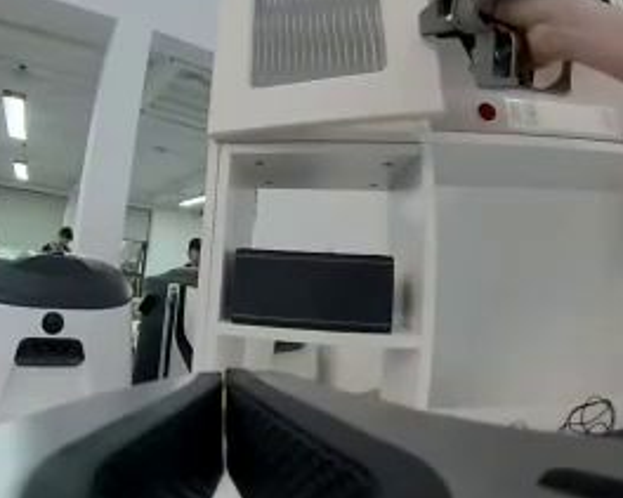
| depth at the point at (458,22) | 11.3 inches. |
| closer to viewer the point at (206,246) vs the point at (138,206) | The point at (206,246). |
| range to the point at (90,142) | 57.1 inches. |
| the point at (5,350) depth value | 24.1 inches. |
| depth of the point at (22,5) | 47.7 inches. |
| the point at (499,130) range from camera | 18.3 inches. |
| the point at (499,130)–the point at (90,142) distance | 66.2 inches. |
